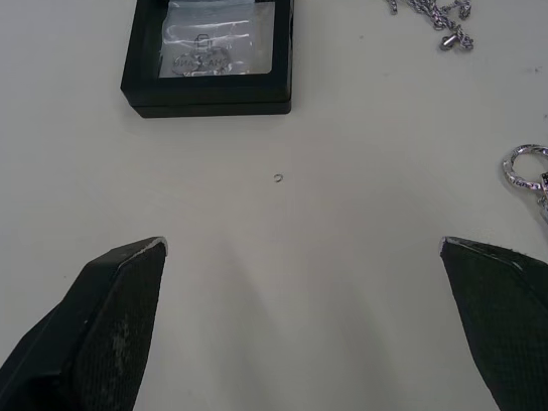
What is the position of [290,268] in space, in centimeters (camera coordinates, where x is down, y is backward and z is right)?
(2.3, -14.5, 0.6)

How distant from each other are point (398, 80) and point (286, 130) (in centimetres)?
5.2

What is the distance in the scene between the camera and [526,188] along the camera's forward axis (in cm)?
14.7

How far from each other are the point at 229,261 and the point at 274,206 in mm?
27

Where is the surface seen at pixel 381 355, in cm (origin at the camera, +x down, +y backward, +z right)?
(5.0, -13.1, 3.6)

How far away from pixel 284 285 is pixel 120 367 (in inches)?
3.18

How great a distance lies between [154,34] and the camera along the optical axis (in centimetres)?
17.3

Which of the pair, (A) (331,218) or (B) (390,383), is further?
(A) (331,218)

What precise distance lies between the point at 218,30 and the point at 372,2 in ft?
0.24

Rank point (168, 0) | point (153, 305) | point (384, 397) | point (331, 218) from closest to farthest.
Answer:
point (153, 305), point (384, 397), point (331, 218), point (168, 0)

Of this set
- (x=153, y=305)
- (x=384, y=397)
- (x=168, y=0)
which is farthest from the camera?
(x=168, y=0)

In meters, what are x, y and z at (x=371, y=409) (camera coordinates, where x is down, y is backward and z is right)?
(0.065, -0.126, 0.031)

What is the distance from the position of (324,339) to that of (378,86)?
0.346ft

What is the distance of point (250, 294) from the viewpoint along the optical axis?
14.3cm

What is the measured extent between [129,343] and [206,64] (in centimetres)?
13.5

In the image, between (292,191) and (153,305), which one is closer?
(153,305)

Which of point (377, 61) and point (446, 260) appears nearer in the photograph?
point (446, 260)

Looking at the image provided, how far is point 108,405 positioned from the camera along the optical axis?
0.06 m

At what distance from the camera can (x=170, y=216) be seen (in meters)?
0.16

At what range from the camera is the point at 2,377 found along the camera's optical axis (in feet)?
0.18

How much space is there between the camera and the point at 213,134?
6.65 inches

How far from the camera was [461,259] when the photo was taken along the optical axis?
0.09 metres

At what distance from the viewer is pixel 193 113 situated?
0.17 m
